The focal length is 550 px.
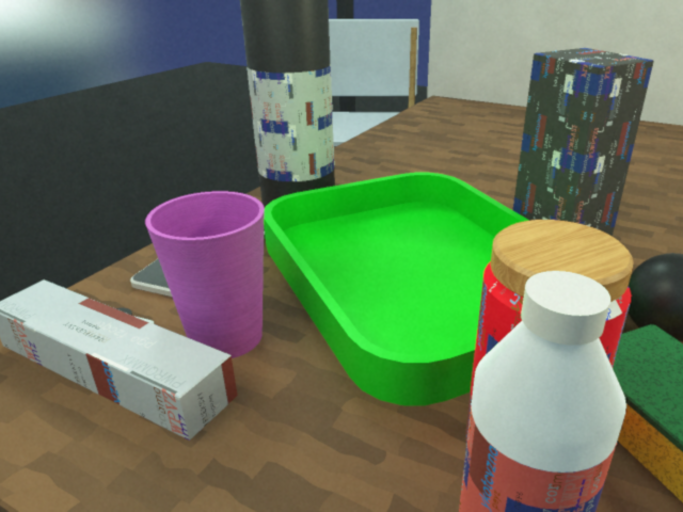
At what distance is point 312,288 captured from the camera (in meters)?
0.429

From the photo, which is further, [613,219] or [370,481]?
[613,219]

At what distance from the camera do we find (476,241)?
55.3 cm

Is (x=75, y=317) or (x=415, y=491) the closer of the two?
(x=415, y=491)

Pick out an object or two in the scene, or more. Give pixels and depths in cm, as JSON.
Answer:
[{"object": "bottle", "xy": [544, 405], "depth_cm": 19.8}, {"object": "ball", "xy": [676, 296], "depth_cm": 37.2}, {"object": "box", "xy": [118, 356], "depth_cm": 36.1}]

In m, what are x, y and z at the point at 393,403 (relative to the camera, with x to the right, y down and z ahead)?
(0.035, 0.098, 0.364)

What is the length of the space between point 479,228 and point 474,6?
0.609 meters

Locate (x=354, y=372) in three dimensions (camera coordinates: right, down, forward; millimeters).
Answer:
(9, 80, 378)

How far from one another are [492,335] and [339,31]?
228.0cm

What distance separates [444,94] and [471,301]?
744 mm

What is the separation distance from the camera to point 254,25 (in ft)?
1.770

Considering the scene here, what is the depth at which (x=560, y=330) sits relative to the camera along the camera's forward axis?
0.191 metres

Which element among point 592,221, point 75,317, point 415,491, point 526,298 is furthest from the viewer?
point 592,221

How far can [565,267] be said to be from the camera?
0.797ft

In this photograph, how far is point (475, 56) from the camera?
3.399 ft

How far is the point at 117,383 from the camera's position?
360 mm

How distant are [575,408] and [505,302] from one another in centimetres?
6.8

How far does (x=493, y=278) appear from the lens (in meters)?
0.267
